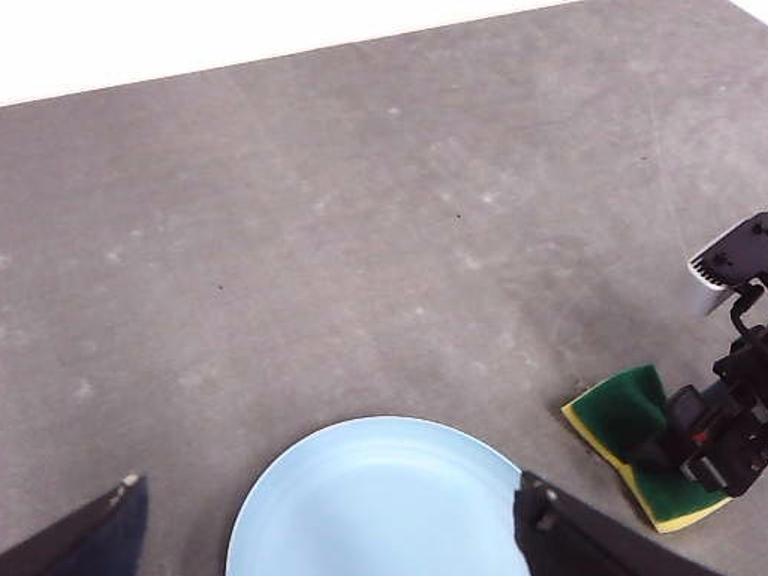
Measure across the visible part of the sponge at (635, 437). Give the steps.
Actual size ≈ 10.3 cm
Opposite edges: (603, 381), (687, 526)
Apparent size = √((687 − 603)² + (526 − 381)²) = 168 px
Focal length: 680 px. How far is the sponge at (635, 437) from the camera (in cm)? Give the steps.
Depth = focal length × actual size / apparent size = 680 × 10.3 / 168 = 41.7 cm
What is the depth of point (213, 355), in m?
0.492
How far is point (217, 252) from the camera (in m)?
0.557
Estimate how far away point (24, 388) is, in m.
0.461
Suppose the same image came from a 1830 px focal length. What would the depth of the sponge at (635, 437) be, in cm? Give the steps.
Depth = focal length × actual size / apparent size = 1830 × 10.3 / 168 = 112.2 cm
